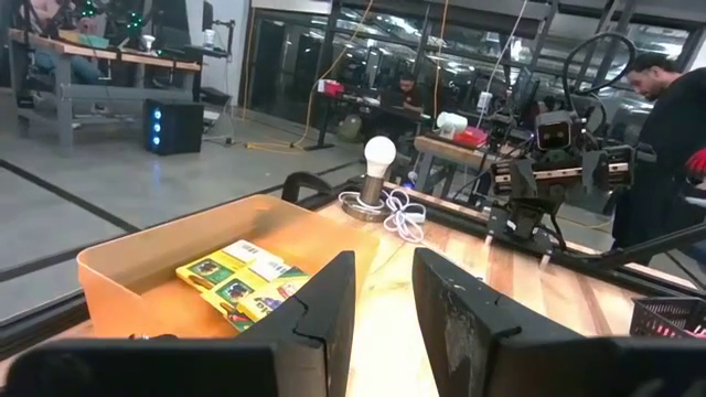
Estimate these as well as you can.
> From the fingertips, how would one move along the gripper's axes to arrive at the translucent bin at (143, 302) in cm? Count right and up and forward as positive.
-16.6, -10.3, 12.3
